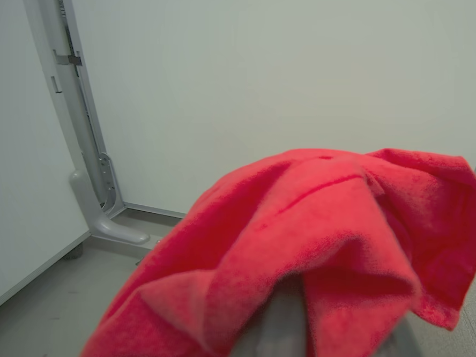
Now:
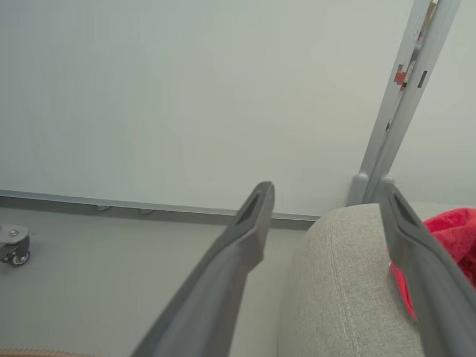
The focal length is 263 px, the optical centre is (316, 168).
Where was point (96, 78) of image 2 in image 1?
[237, 123]
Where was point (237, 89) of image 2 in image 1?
[347, 133]
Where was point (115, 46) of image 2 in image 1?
[256, 99]
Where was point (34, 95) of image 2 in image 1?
[189, 134]
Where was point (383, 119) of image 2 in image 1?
out of view
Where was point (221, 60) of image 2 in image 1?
[336, 109]
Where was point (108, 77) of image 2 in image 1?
[246, 122]
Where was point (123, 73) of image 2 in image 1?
[258, 119]
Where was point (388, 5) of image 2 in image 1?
out of view
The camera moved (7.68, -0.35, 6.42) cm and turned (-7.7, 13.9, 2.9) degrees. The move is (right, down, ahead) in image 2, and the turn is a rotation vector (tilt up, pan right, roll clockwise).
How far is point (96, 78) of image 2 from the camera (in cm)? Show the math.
Match in image 1: (237, 123)
Lens distortion: too large to triangulate
Depth by eye ≈ 47.7 cm
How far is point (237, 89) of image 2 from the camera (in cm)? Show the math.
Match in image 1: (347, 133)
Lens distortion: small
With the camera's turn undone = (347, 133) rotated by (7.7, -13.9, -2.9) degrees = (280, 96)
Shift in x = 280 − 237 = 43 px
Pixels from centre = 280 − 316 = -36 px
Depth = (focal length × move right − pixels from centre × move ahead) ÷ shift = (263 × 7.68 − (-36) × 6.42) ÷ 43 = (2019.84 − (-231.12)) ÷ 43 = 2250.96 ÷ 43 = 52.3 cm
